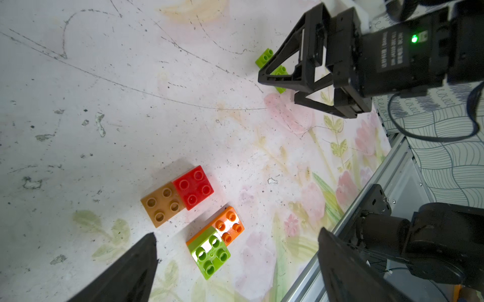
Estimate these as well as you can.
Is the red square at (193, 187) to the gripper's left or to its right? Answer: left
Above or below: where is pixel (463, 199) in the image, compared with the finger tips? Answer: above
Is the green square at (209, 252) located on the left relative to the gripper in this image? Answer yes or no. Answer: yes
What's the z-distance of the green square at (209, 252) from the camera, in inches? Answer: approximately 6.8 inches
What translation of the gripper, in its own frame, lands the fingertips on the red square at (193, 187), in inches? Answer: left 1.8 inches / down 1.0 inches / forward 3.0 inches
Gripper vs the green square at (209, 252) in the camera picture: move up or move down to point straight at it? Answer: down
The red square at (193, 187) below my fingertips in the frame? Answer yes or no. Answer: no
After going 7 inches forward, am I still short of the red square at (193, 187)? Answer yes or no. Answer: no
